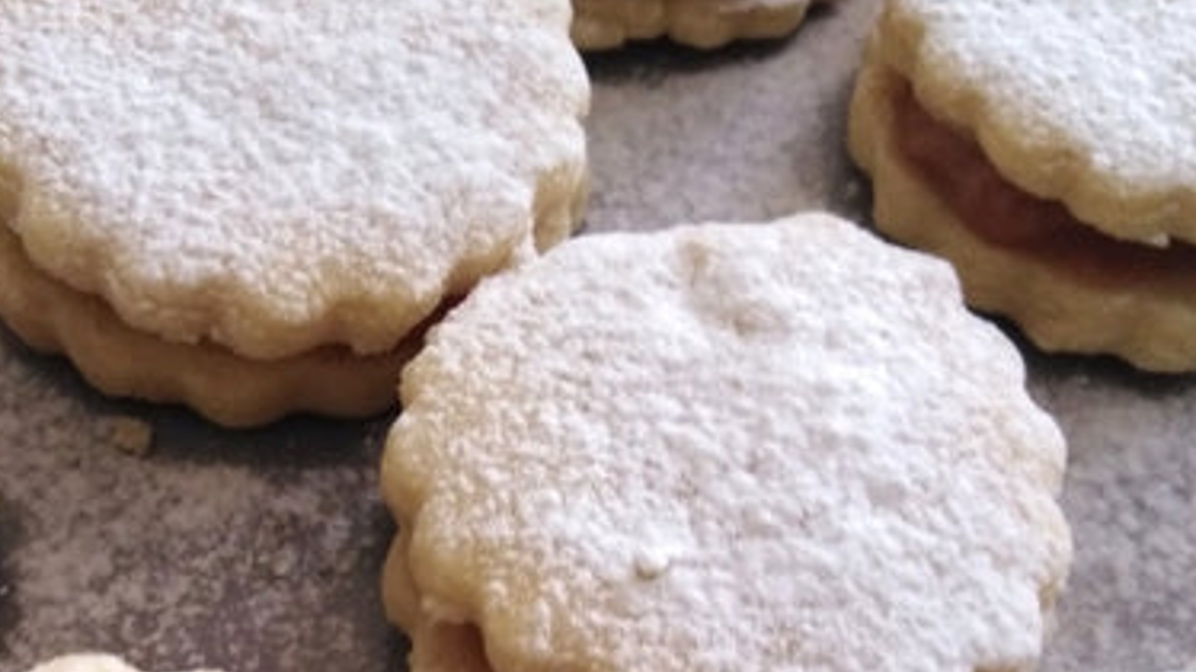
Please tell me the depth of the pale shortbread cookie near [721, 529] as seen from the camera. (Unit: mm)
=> 245 mm
